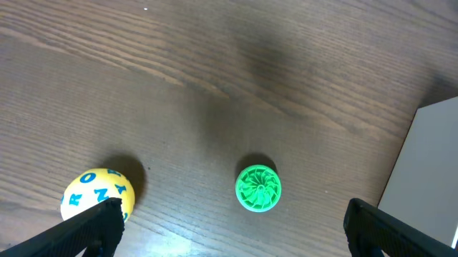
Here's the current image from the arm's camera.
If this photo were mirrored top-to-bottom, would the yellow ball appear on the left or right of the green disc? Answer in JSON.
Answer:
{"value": "left"}
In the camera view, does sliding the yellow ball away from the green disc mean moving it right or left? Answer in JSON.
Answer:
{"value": "left"}
